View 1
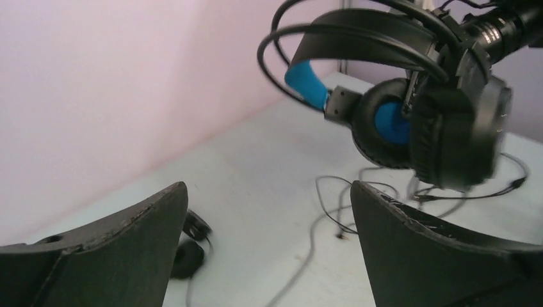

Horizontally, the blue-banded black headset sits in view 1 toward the right.
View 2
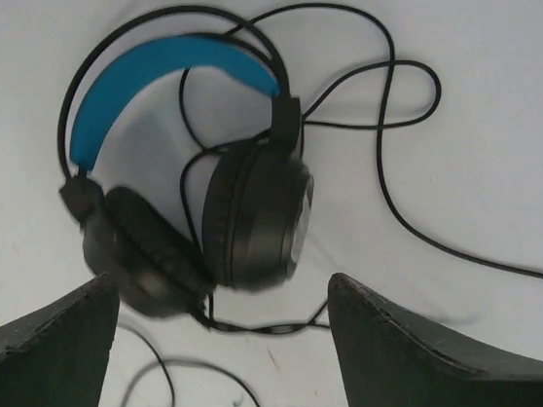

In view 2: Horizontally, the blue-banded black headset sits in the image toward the left.
